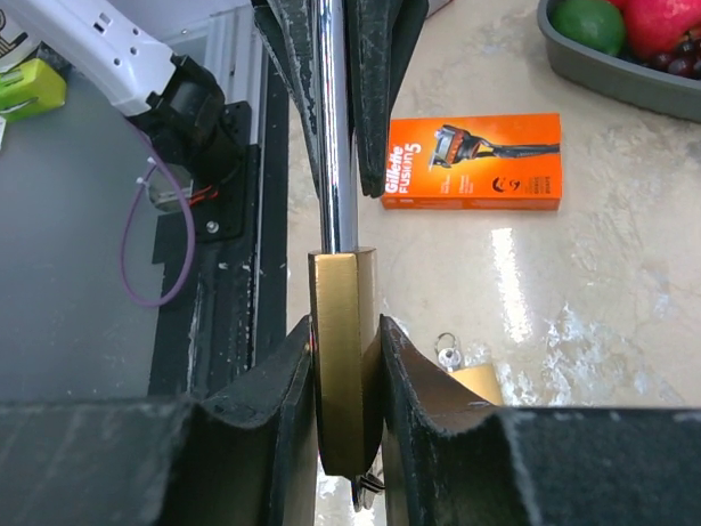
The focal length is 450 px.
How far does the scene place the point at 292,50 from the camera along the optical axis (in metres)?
0.103

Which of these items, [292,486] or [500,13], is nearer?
[292,486]

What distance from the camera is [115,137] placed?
638mm

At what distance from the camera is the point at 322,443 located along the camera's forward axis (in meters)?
0.091

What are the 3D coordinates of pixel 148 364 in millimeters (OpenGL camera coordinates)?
(-216, -109, -478)

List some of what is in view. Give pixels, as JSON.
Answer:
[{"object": "small metal ring", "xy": [446, 353]}]

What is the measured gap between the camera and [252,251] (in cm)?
50.4

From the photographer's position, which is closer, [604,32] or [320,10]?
[320,10]

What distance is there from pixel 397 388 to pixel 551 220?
392mm

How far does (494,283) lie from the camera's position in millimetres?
423

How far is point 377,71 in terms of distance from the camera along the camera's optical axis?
10.2 cm

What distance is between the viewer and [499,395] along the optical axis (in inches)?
14.76

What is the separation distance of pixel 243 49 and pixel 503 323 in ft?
1.714

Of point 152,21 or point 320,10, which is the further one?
point 152,21

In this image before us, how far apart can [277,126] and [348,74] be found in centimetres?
49.8

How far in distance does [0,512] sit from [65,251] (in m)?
0.648

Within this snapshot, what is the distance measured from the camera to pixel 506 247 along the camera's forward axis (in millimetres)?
434

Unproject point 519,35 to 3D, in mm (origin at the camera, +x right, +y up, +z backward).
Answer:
(201, 270, -531)
